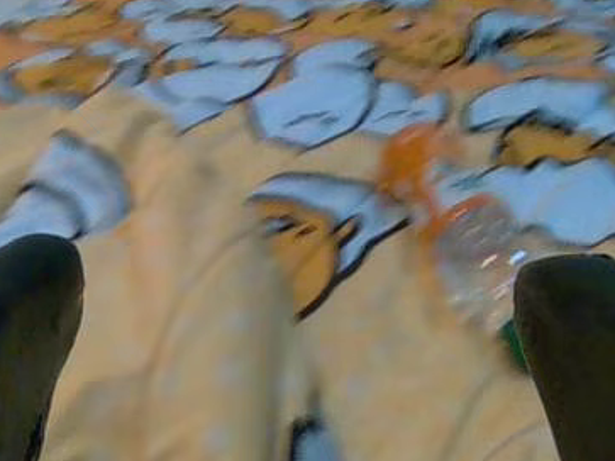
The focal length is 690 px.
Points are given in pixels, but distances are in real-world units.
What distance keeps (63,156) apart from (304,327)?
0.197 metres

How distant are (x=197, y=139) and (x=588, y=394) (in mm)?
468

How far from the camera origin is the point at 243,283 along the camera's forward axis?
12.20 inches

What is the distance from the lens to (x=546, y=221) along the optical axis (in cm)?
43.8

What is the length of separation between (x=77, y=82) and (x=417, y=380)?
49.2 centimetres

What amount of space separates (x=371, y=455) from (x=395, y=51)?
1.709 ft

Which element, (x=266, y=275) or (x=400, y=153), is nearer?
(x=266, y=275)

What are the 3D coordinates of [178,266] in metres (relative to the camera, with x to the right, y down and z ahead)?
(-0.059, 0.017, 0.312)

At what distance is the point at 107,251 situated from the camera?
33.6 cm

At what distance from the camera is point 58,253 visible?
0.316ft

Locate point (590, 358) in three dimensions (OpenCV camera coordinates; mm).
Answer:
(34, 15, 86)

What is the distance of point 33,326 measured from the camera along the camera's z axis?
0.271ft

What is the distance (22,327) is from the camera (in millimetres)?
78

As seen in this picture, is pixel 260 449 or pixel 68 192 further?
pixel 68 192

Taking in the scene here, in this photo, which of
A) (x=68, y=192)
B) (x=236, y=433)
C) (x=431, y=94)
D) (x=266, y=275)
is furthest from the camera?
(x=431, y=94)

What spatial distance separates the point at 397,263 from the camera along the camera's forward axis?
40.3 cm

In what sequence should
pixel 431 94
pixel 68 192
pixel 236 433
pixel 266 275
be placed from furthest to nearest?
pixel 431 94, pixel 68 192, pixel 266 275, pixel 236 433

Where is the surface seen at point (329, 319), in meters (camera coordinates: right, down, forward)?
(0.011, 0.047, 0.362)

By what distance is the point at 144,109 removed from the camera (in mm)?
477

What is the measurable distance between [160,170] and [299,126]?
0.175 m

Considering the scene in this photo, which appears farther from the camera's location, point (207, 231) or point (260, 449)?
point (207, 231)

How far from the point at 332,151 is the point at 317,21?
0.391 metres

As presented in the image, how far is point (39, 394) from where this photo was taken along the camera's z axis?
86mm
